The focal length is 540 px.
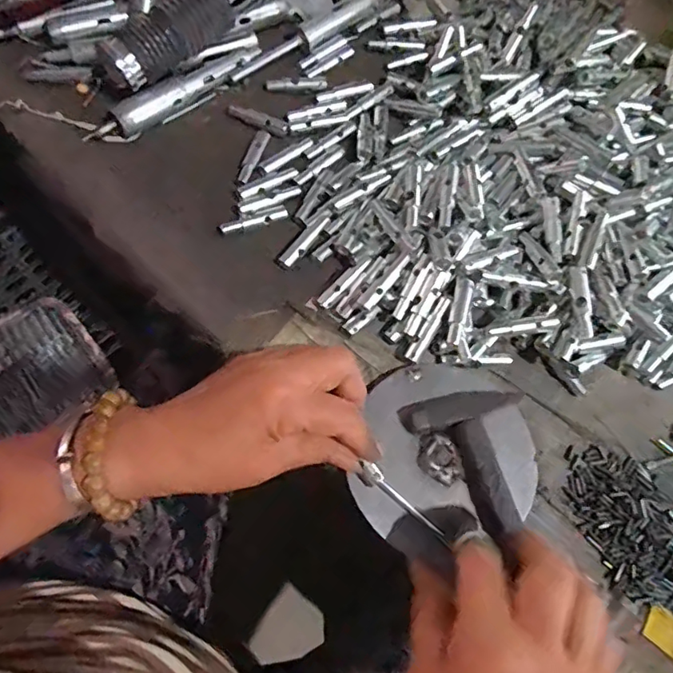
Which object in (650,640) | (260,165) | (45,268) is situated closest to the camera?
(650,640)

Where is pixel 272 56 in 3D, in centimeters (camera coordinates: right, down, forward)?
(-5.6, -24.2, 46.8)

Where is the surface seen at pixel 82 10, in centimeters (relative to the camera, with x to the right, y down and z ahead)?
(-21.1, -27.1, 45.0)

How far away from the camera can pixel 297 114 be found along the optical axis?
1.476 feet

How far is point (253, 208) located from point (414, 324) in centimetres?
15.1

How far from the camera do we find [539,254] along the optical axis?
0.397 m

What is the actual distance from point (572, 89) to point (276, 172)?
26.4cm

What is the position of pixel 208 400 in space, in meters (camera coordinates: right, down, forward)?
(-0.074, 0.037, 0.314)

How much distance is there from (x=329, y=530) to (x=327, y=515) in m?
0.026

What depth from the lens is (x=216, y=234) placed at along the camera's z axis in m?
0.412

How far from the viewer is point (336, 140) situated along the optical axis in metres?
0.447

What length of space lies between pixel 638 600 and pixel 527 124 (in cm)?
36.6

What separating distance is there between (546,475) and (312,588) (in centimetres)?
62.9

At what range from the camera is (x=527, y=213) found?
42.2 centimetres

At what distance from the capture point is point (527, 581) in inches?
10.54

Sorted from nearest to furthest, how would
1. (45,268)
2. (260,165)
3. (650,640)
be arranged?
(650,640) < (260,165) < (45,268)

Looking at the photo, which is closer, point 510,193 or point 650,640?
point 650,640

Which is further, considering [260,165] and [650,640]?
[260,165]

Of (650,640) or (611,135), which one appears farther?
(611,135)

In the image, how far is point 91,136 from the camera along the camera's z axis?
1.384 ft

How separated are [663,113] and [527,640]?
427 mm

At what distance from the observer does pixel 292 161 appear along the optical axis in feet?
1.430

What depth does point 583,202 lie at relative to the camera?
40.5 centimetres
